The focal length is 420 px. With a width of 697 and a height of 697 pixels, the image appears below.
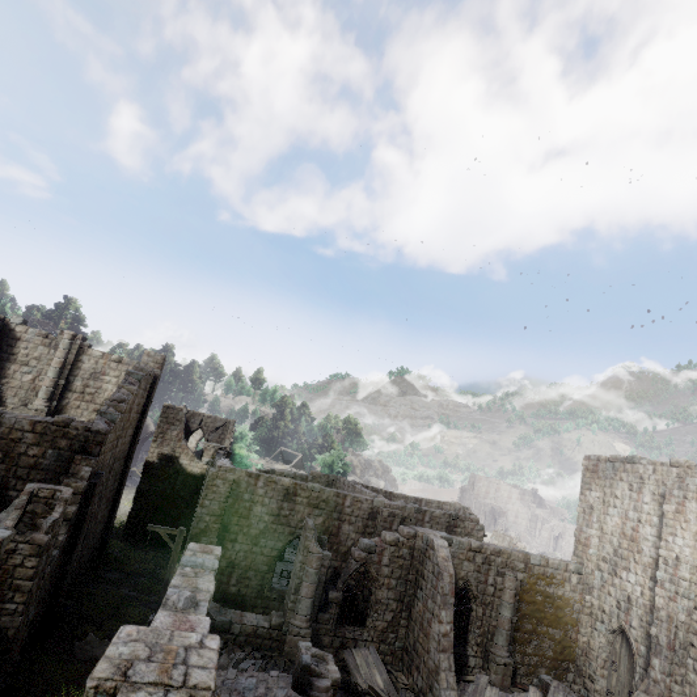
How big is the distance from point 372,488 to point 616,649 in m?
18.0

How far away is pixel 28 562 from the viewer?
11778mm

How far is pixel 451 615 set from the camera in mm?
16604

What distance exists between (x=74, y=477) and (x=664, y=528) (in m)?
25.6

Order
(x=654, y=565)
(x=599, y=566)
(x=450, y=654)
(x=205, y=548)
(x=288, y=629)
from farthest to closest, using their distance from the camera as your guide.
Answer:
(x=599, y=566), (x=654, y=565), (x=288, y=629), (x=450, y=654), (x=205, y=548)

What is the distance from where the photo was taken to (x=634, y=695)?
16484 mm

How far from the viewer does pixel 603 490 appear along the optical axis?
22.5 meters

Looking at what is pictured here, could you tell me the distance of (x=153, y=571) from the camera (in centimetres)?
2472

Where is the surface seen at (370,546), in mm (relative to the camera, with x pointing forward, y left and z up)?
(19062, -1000, -9412)

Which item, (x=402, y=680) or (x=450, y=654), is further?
(x=402, y=680)

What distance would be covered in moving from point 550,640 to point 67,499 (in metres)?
23.0

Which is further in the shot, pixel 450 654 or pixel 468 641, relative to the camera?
pixel 468 641

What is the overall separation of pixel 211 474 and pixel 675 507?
21777 mm

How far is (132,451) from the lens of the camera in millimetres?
26124

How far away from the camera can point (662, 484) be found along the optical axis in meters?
19.7

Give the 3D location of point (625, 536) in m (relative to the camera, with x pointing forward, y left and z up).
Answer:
(20.53, -13.84, -9.52)

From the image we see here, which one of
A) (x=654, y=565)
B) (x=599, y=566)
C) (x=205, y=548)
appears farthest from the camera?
(x=599, y=566)

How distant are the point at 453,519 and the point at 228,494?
13301 mm

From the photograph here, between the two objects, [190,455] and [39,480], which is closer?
[39,480]

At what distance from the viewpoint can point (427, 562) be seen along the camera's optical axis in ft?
60.7

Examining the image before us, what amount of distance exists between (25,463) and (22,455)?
13.4 inches

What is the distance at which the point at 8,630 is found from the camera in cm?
1135

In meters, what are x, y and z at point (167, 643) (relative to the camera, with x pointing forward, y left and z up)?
(5.04, 2.31, -3.78)
